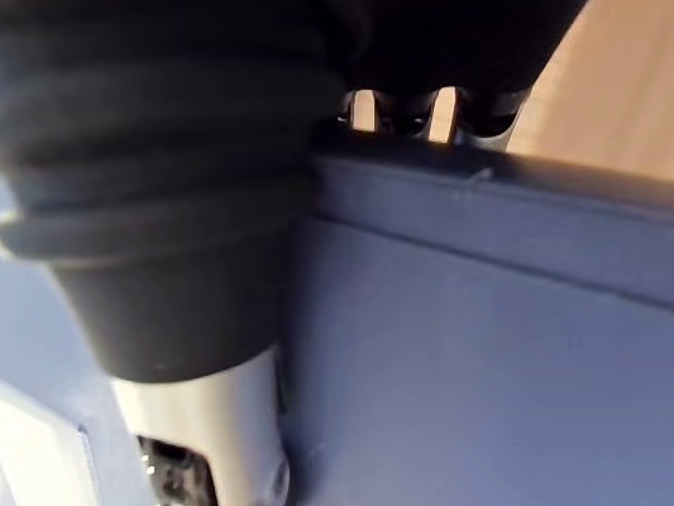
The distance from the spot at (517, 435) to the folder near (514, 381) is 11 mm.
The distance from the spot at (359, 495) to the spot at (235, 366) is 46 mm.
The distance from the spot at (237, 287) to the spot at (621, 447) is 68 mm.
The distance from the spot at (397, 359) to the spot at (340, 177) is 35 mm.
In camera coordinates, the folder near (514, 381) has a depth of 64 mm.
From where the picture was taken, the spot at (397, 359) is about 71 mm away.
